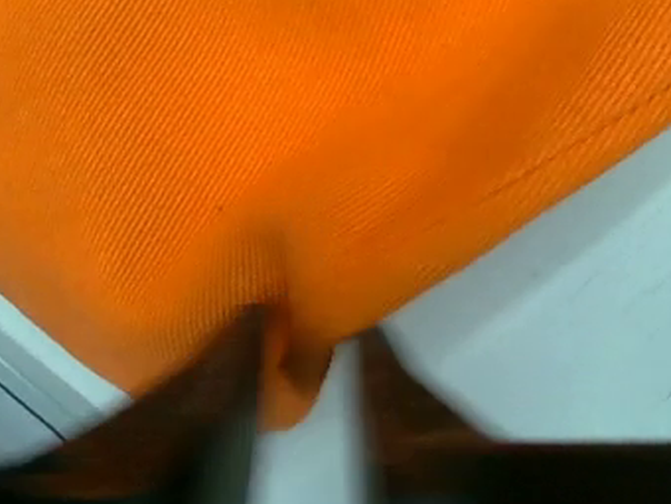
the orange trousers at (x=190, y=40) distance from fingertips: 6.3 cm
